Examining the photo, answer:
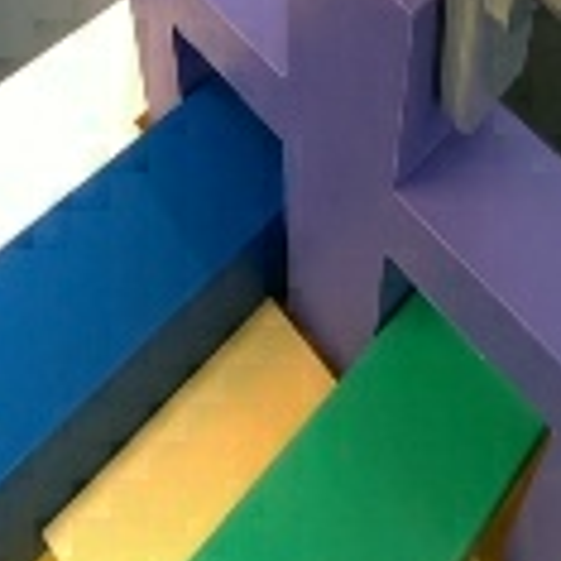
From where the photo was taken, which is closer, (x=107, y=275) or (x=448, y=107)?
(x=448, y=107)

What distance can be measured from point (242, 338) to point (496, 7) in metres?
0.111

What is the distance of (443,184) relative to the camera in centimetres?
14.3

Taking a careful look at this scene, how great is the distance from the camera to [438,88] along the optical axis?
133 mm

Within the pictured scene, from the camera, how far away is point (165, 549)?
18.1 cm

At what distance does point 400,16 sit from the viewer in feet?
0.384

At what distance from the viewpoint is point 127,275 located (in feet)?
0.591

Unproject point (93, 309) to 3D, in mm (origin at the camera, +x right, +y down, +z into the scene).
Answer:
(-42, 4, 177)

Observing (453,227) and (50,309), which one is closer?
(453,227)

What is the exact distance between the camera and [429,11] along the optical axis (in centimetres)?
11.7

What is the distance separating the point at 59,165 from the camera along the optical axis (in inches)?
8.87

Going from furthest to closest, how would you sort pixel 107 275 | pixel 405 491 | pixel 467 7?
1. pixel 107 275
2. pixel 405 491
3. pixel 467 7

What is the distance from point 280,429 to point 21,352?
2.44 inches

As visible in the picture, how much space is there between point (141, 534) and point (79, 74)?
112mm

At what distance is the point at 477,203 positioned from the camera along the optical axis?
14.0 centimetres

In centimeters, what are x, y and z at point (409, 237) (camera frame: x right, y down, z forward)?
(2.5, -0.6, 14.5)

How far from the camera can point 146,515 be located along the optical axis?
0.184 m

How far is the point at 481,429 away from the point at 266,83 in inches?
2.90

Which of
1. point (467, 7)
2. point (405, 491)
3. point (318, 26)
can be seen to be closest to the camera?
point (467, 7)

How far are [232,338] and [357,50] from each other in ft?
0.285

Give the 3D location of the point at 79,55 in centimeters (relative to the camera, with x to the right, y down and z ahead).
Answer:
(-6.3, -5.4, 24.1)

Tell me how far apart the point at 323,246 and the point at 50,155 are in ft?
0.309

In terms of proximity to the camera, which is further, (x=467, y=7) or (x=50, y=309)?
(x=50, y=309)
